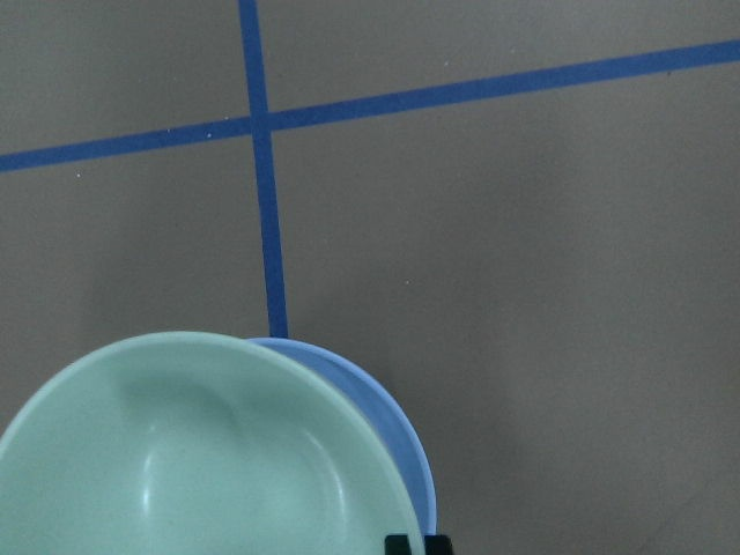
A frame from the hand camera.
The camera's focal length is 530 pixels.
Tell me: the spot at (72, 154) or the spot at (601, 481), which is nearer the camera?
Answer:
the spot at (601, 481)
The spot at (89, 24) is how far from the camera?
Answer:
11.6 in
Okay, how far behind the spot at (693, 27) does the spot at (74, 354) sit?
Answer:
2.0 in
The spot at (334, 269) vs the spot at (87, 517): is the first one farther from the camera? Answer yes or no.
Answer:
yes
